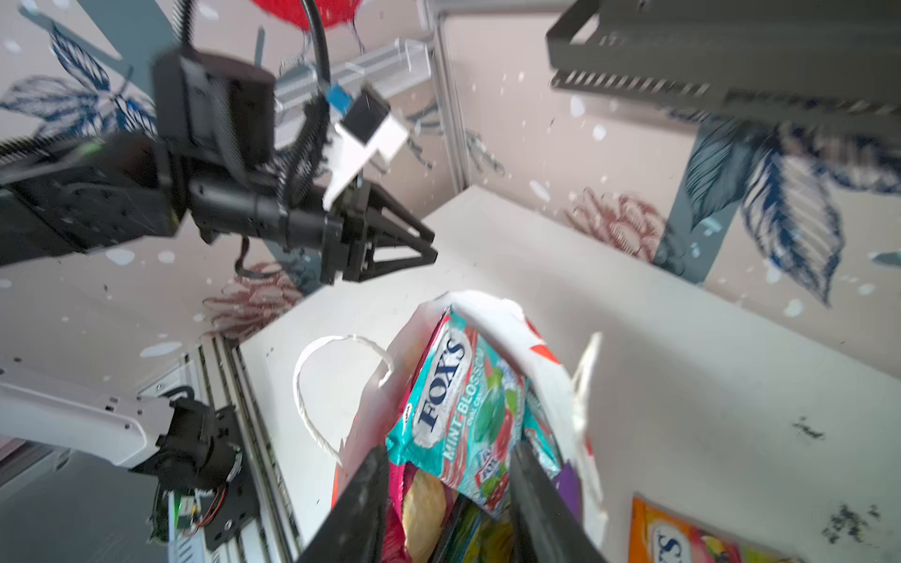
Query: Does a leftward translation of the gripper move it away from the orange pack at <668, 540>?
1. No 2. Yes
Result: 2
Query: Tell me the move, in the camera's own directions (left/right, up/down, forward/back), that brings the orange pack at <668, 540> to where the teal pack at <455, 435> is.
1. 22.7 cm to the right, 13.6 cm down and 6.6 cm back 2. 22.7 cm to the left, 13.6 cm up and 6.6 cm back 3. 22.7 cm to the left, 13.6 cm down and 6.6 cm back 4. 22.7 cm to the right, 13.6 cm up and 6.6 cm back
Result: 2
